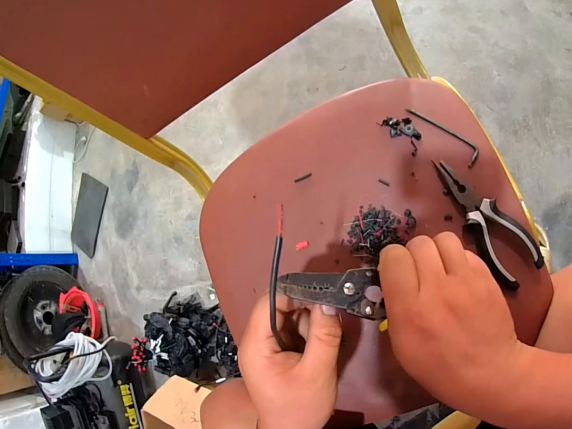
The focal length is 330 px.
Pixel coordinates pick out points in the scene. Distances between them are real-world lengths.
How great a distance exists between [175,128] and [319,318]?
1.042m

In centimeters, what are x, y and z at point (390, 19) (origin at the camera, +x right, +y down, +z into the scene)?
(12.1, -24.8, 33.9)

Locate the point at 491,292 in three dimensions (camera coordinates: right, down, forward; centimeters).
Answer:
(13.6, 5.3, 18.1)

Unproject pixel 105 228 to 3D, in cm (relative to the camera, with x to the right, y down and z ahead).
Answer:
(-77.7, 5.8, 123.0)

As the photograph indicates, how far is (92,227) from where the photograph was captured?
1256 mm

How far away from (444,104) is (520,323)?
0.259 m

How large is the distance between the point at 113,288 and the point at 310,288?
49.29 inches

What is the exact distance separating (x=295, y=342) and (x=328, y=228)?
150 mm

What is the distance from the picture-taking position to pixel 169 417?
25.97 inches

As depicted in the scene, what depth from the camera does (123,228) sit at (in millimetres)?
1177

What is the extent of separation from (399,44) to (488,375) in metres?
0.398

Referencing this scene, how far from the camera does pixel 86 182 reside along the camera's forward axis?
4.314ft

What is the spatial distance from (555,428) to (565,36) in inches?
39.79

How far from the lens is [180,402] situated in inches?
27.59

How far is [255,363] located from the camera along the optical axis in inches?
8.21

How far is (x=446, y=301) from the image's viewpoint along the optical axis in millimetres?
181

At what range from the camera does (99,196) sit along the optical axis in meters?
1.244

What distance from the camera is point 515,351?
163 millimetres
